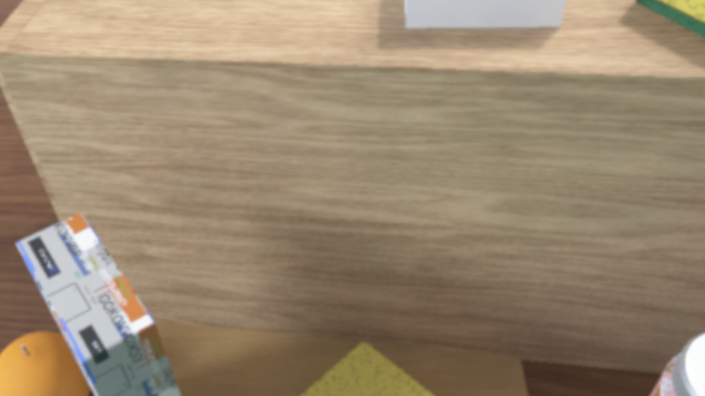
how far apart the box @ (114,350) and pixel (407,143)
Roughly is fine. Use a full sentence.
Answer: The box @ (114,350) and pixel (407,143) sit about 18 cm from each other.
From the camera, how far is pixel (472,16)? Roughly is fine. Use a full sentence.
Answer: Seen from the camera, pixel (472,16) lies at a depth of 37 cm.
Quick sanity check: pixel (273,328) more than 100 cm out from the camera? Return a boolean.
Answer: False
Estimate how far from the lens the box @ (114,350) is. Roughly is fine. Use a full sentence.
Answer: The box @ (114,350) has a depth from the camera of 31 cm.
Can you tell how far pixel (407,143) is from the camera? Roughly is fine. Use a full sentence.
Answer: In this image, the depth of pixel (407,143) is roughly 38 cm.
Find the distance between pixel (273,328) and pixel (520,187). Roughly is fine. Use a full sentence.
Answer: The distance from pixel (273,328) to pixel (520,187) is 22 cm.
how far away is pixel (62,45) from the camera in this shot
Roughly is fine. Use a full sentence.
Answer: Seen from the camera, pixel (62,45) lies at a depth of 37 cm.
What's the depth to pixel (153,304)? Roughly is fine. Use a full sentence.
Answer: Pixel (153,304) sits 51 cm from the camera.
